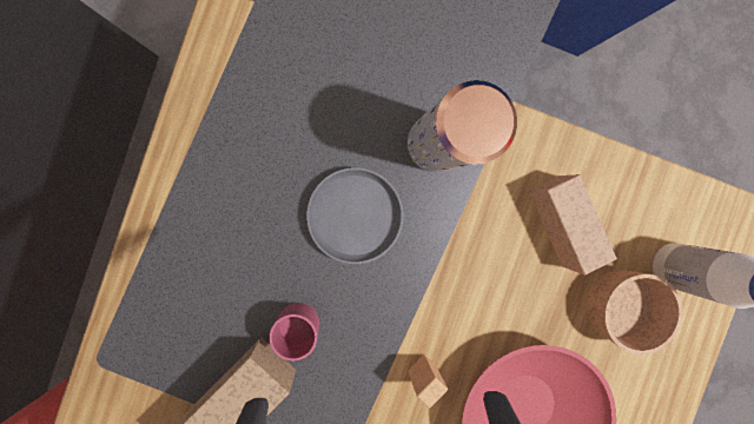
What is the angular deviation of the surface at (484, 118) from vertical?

90 degrees

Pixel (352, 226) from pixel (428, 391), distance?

157 mm

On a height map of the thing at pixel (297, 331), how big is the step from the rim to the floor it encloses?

36 mm

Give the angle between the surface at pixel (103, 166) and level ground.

90 degrees

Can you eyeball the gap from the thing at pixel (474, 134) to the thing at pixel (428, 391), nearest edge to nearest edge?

175 mm

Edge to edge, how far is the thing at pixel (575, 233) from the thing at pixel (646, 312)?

23 mm

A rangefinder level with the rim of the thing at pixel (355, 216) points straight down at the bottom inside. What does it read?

11 mm

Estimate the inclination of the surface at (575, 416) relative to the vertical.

55 degrees

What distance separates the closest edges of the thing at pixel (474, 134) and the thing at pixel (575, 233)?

75 mm

